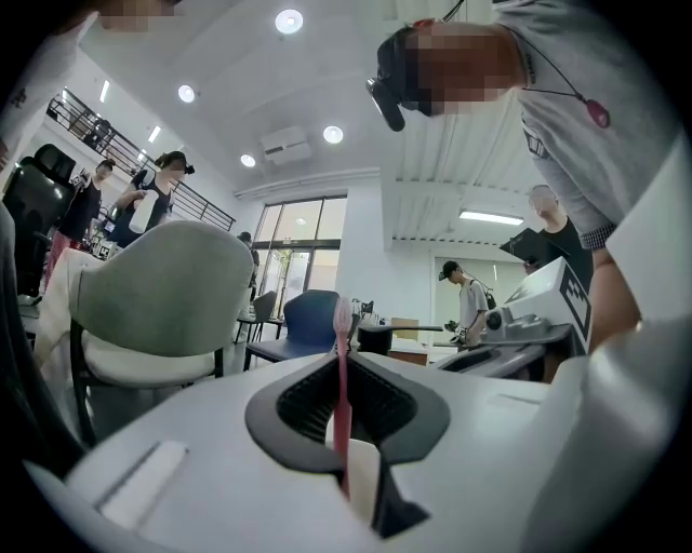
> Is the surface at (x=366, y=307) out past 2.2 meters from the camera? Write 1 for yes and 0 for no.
1
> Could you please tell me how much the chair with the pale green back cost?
I can't tell what the chair cost from this photo.
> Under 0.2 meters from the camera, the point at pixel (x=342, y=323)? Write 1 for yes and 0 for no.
1
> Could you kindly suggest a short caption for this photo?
A gripper's fisheye view of people at work in a bright, white room.
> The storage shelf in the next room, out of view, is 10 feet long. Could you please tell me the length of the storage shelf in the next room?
The storage shelf in the next room is 10 feet long.
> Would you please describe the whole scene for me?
This is a fisheye view of a bright, white-walled indoor space with ceiling lights, a railing on an upper level and tall glass doors at the back. Several people are standing around the room, some wearing caps or head-mounted gear, and there are chairs among them. In the foreground, a slim pinkish-red item stands upright between dark gripper jaws on a pale body.
